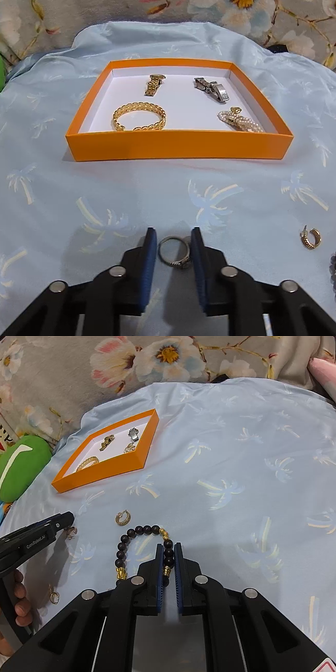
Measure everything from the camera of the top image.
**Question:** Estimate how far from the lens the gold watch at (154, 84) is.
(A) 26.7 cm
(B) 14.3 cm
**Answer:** (A)

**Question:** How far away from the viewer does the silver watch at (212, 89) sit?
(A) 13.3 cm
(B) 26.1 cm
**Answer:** (B)

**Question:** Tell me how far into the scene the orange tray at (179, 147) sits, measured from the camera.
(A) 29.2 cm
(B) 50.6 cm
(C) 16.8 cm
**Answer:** (C)

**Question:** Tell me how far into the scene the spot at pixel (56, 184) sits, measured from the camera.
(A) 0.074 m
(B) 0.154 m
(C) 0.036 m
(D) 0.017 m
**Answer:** (B)

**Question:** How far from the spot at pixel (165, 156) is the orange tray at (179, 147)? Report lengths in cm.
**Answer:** 1.5 cm

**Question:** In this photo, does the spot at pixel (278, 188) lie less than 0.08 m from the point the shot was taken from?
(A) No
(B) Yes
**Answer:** (A)

